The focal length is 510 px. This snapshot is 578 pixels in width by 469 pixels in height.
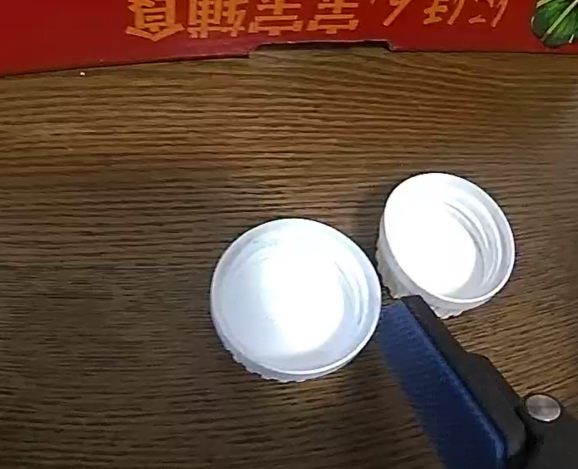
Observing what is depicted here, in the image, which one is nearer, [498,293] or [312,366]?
[312,366]

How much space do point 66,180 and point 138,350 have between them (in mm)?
59

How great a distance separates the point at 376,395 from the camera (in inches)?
4.97

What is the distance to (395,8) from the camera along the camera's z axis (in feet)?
0.572

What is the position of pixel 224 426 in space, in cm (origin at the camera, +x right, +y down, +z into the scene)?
(-1.3, 4.6, 11.6)

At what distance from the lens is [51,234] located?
0.134 metres

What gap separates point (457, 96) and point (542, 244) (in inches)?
2.68

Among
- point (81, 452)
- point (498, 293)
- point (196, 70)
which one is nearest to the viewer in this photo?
point (81, 452)

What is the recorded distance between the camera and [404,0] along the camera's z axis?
0.172m

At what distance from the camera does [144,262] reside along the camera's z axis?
5.32 inches

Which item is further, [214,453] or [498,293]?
[498,293]

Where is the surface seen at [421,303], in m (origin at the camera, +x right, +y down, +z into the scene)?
(0.030, 0.016, 0.112)

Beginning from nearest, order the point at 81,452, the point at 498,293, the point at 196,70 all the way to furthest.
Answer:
the point at 81,452 → the point at 498,293 → the point at 196,70

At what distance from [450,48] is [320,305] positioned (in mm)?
137

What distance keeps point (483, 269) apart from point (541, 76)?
12.5cm

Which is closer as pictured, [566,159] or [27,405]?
[27,405]

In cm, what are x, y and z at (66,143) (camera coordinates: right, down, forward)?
(-7.1, -2.8, 15.1)

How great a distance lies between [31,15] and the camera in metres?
0.140

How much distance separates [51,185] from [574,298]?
171 millimetres

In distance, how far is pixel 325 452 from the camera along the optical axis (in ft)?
0.384

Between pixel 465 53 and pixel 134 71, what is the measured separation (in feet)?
0.461

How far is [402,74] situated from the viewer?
19.2 centimetres

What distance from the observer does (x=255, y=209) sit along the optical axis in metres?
0.150
